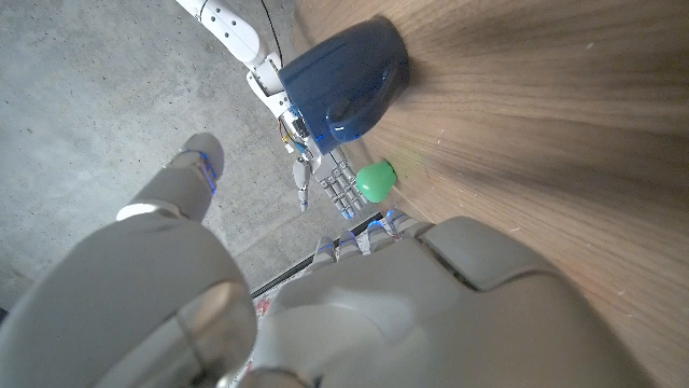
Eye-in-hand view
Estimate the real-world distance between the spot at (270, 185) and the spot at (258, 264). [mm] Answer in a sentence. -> The spot at (270, 185) and the spot at (258, 264) sit about 389mm from each other.
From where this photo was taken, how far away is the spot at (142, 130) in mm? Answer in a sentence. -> Along the camera's viewing axis, the spot at (142, 130) is 889mm out.
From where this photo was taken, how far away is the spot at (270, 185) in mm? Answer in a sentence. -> The camera is separated from the spot at (270, 185) by 1073mm.
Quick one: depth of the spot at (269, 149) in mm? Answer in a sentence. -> The camera is separated from the spot at (269, 149) by 1016mm.
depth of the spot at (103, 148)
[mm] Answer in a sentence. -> The camera is separated from the spot at (103, 148) by 884mm.
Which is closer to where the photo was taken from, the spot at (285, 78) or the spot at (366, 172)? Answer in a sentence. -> Checking the spot at (285, 78) against the spot at (366, 172), the one with less depth is the spot at (285, 78).
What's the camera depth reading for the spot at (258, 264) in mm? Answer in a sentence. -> The estimated depth of the spot at (258, 264) from the camera is 1203mm.
